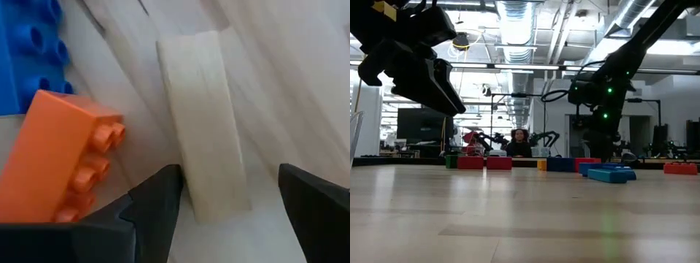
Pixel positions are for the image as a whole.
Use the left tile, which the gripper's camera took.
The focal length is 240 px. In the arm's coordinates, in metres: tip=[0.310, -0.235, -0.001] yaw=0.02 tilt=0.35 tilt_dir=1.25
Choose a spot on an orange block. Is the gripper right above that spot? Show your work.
Orange block: at (54, 161)
Spot straight below the gripper: (233, 173)
Error right in the image ≈ -0.064 m
Error up in the image ≈ 0.010 m
Image right, in the arm's axes = (cos(yaw), sin(yaw)) = (cos(0.02), sin(0.02)) = (1.000, 0.020)
Image up, in the arm's axes = (-sin(yaw), cos(yaw)) = (-0.020, 1.000)
Move = error right × image right + error up × image up = -0.064 × (1.000, 0.020) + 0.010 × (-0.020, 1.000) = (-0.064, 0.009) m
Target = tip + move = (0.310, -0.235) + (-0.064, 0.009) = (0.246, -0.226) m
Distance to move = √((-0.064)² + 0.009²) = 0.065 m
Lined up (within 0.02 m)? 0.065 ≥ 0.02, so no
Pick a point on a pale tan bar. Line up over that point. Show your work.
Pale tan bar: at (203, 125)
Spot straight below the gripper: (233, 173)
Error right in the image ≈ -0.015 m
Error up in the image ≈ 0.021 m
Image right, in the arm's axes = (cos(yaw), sin(yaw)) = (cos(0.02), sin(0.02)) = (1.000, 0.020)
Image up, in the arm's axes = (-sin(yaw), cos(yaw)) = (-0.020, 1.000)
Move = error right × image right + error up × image up = -0.015 × (1.000, 0.020) + 0.021 × (-0.020, 1.000) = (-0.015, 0.021) m
Target = tip + move = (0.310, -0.235) + (-0.015, 0.021) = (0.295, -0.214) m
Distance to move = √((-0.015)² + 0.021²) = 0.026 m
Lined up before the move (within 0.02 m)? 0.026 ≥ 0.02, so no
